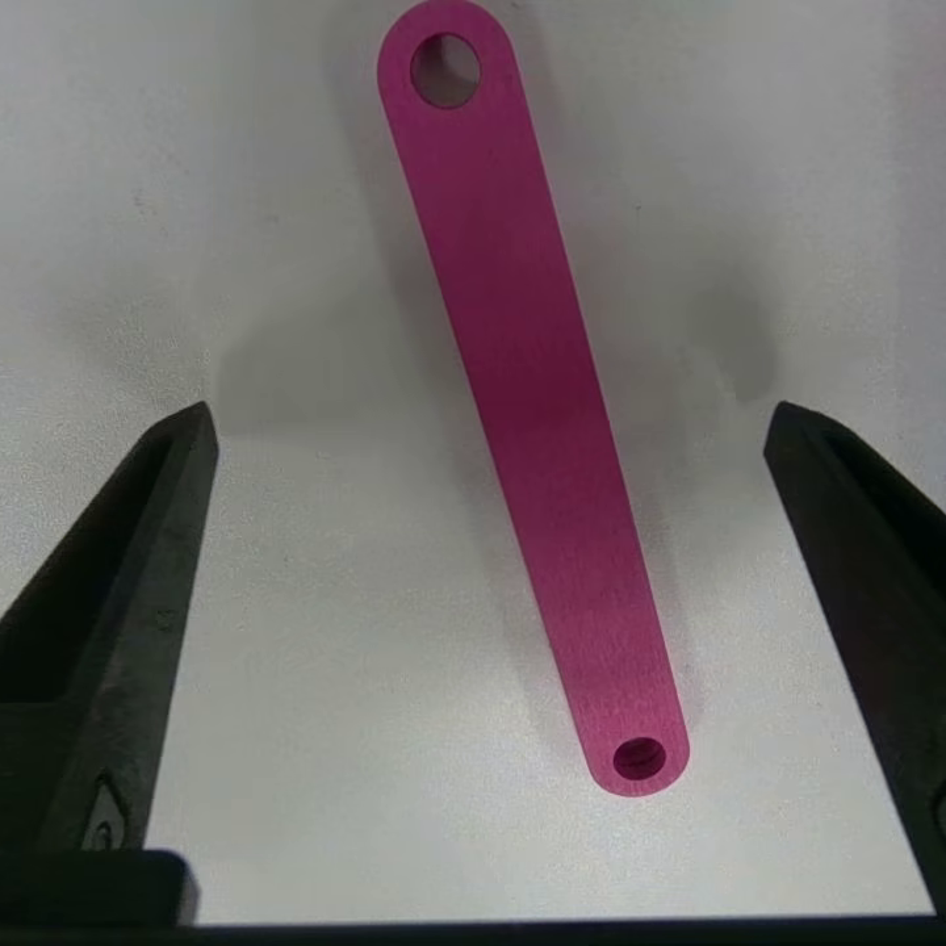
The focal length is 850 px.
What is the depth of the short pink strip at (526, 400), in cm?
12.1
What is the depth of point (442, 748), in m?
0.153
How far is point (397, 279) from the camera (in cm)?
12.3
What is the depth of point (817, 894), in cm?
16.7
